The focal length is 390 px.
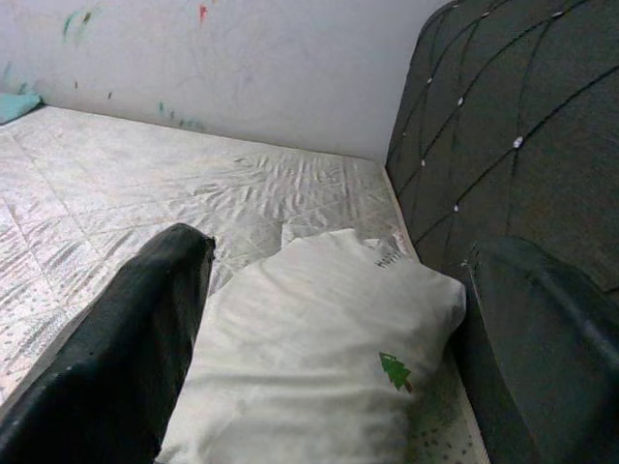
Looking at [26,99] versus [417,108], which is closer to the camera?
[417,108]

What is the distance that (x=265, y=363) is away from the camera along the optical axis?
1.290 ft

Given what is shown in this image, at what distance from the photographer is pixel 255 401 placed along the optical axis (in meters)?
0.358

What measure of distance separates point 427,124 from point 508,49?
32.5 centimetres

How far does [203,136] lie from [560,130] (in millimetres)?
1094

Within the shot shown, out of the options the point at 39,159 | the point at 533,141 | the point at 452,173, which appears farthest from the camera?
the point at 39,159

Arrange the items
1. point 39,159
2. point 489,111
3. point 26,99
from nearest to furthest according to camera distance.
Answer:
1. point 489,111
2. point 39,159
3. point 26,99

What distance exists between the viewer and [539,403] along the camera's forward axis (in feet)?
0.251

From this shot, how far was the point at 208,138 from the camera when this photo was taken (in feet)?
4.330

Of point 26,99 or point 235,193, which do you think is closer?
point 235,193

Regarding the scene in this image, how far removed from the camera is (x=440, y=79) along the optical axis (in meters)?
0.912

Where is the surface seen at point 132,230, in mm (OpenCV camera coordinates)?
(-364, 6, 811)

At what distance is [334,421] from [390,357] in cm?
10.6

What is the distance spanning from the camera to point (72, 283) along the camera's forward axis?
2.153 ft

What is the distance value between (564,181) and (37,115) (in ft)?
4.743

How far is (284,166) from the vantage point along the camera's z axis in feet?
3.988

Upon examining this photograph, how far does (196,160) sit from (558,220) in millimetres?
952

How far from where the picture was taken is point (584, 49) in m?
0.464

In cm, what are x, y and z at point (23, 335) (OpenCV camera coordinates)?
(-39.9, 15.1, 55.5)

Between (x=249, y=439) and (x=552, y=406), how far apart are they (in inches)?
12.04

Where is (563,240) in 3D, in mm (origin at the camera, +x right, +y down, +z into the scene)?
(280, 14, 439)

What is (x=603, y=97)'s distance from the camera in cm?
42.2

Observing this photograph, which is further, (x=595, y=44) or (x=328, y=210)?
(x=328, y=210)
